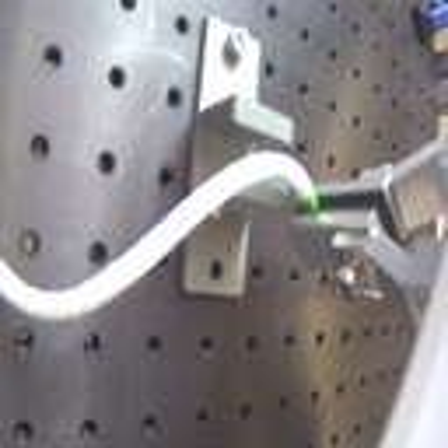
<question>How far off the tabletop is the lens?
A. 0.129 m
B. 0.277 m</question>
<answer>A.</answer>
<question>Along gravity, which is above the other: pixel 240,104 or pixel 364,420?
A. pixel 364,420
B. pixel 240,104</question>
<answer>B.</answer>
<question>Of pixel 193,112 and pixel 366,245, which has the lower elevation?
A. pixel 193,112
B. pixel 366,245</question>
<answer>A.</answer>
